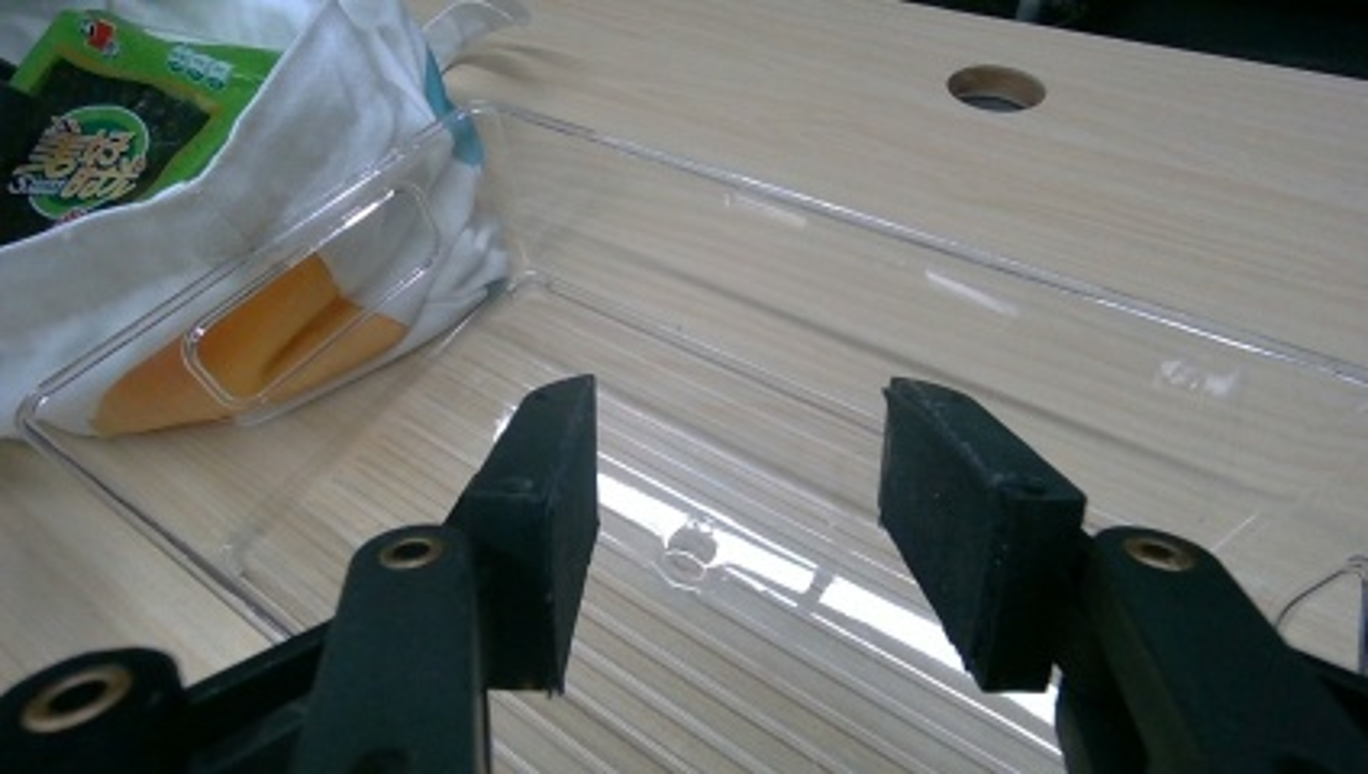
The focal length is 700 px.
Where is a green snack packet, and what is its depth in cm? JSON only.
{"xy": [140, 95], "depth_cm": 27.1}
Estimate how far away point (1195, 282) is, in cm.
26.8
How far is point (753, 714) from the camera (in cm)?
18.0
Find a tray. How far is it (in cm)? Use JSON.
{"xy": [743, 301], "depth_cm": 27.7}
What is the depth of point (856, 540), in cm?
20.9
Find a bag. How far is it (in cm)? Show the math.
Location: (340, 282)
Endpoints: (82, 217), (488, 217)
Apparent span = 488 - 82 = 406 px
True span ≈ 13.2 cm
Distance = focal length · true span / apparent span = 700 · 13.2 / 406 = 22.8 cm
